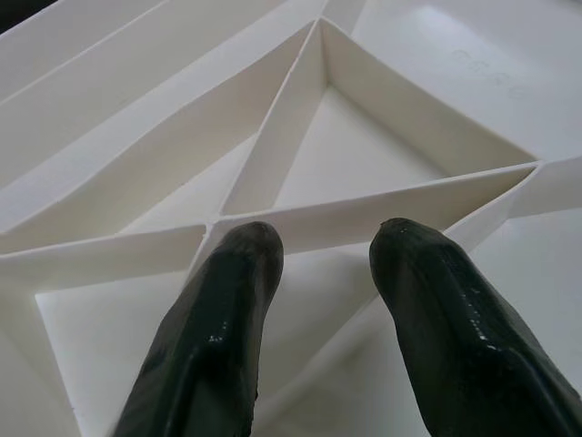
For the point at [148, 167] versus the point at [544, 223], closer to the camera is the point at [544, 223].
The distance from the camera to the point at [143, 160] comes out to 14.9 centimeters.
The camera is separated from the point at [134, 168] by 14.8 centimeters.
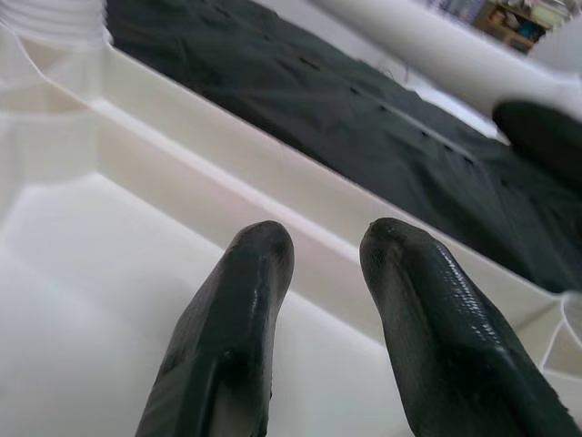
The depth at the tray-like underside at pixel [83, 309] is 13.9 centimeters.
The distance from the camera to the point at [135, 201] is 19.0 centimeters.
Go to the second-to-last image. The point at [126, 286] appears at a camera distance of 13.6 centimeters.
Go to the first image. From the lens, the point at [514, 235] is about 11.6 centimeters away.
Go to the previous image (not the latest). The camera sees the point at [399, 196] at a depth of 12.4 centimeters.
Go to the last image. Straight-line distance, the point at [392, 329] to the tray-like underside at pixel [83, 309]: 11.8 centimeters.
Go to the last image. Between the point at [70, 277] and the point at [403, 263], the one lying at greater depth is the point at [70, 277].
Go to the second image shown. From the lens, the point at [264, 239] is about 8.5 centimeters away.
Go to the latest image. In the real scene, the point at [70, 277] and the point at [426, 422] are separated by 14.0 centimeters, point to point.
